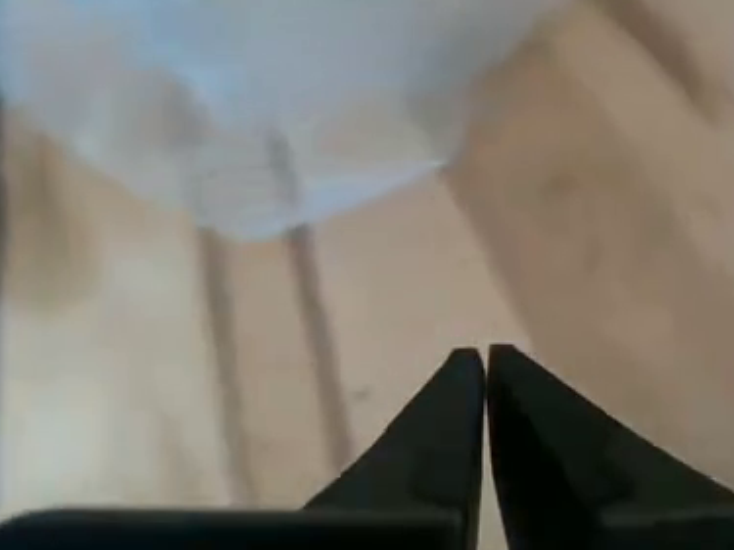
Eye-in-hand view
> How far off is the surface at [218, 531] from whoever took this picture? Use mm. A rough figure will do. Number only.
34
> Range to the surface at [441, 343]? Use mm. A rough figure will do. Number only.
153
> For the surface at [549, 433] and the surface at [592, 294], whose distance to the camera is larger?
surface at [592, 294]
